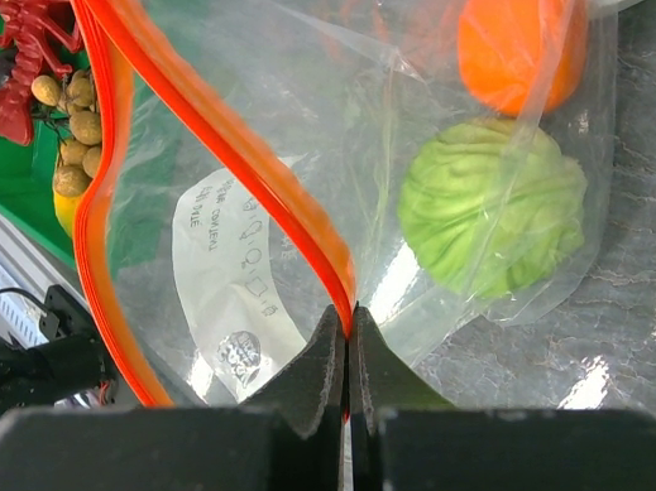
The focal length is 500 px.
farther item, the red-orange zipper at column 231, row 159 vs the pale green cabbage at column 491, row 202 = the pale green cabbage
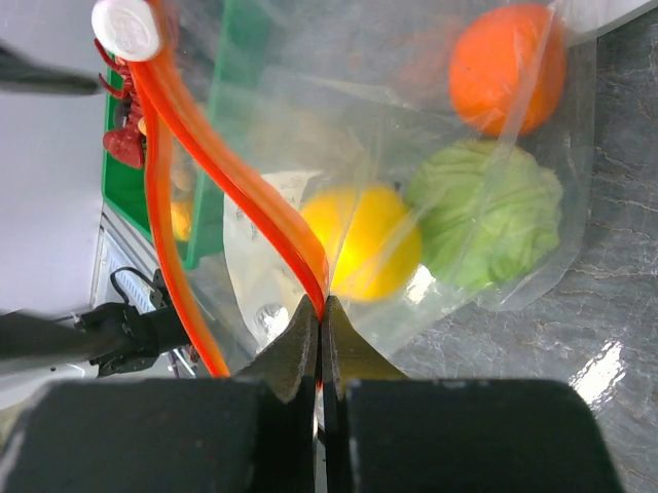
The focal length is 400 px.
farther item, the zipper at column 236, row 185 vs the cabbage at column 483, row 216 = the cabbage
